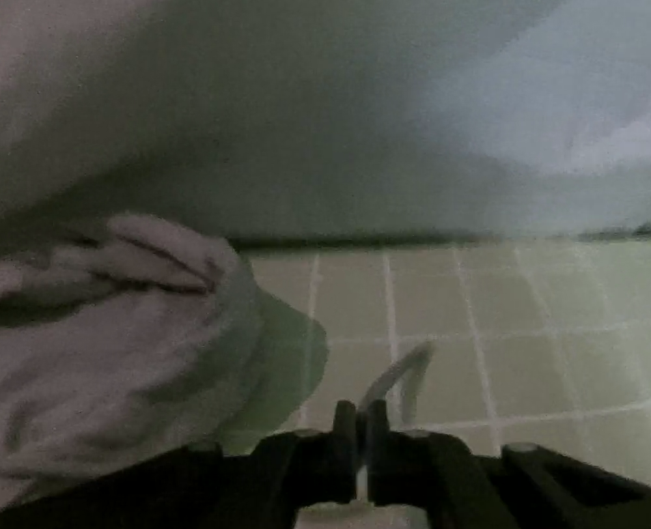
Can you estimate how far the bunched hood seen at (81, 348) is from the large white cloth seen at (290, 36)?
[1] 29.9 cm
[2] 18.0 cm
2
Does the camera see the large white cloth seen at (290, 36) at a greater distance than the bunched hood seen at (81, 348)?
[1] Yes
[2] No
2
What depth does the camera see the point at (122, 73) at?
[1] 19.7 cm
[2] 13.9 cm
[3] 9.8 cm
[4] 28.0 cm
1
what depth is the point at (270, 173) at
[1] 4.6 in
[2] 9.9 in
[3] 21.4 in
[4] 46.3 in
2
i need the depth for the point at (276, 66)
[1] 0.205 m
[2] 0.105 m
1
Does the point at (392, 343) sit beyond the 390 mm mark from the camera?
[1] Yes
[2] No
2
